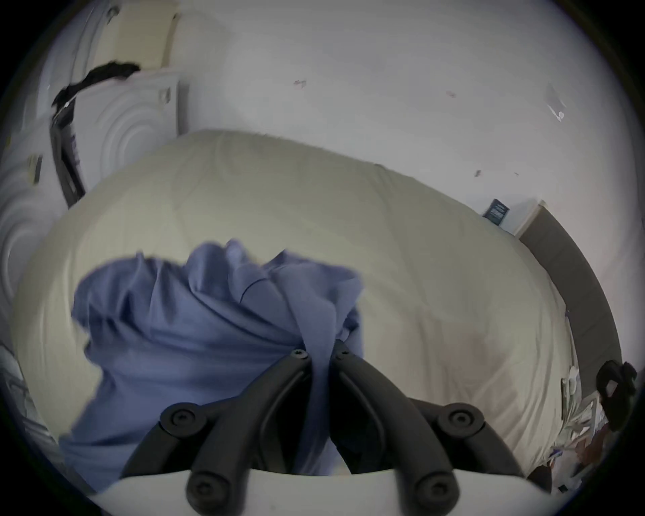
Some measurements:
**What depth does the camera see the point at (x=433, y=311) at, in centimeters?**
25.0

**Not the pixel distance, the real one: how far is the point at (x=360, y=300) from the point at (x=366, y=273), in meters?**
0.046

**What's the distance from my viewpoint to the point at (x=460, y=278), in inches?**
12.8

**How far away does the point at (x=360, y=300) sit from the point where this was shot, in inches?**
9.2

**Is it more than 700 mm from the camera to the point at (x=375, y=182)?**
No.

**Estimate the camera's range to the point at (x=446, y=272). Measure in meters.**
0.322

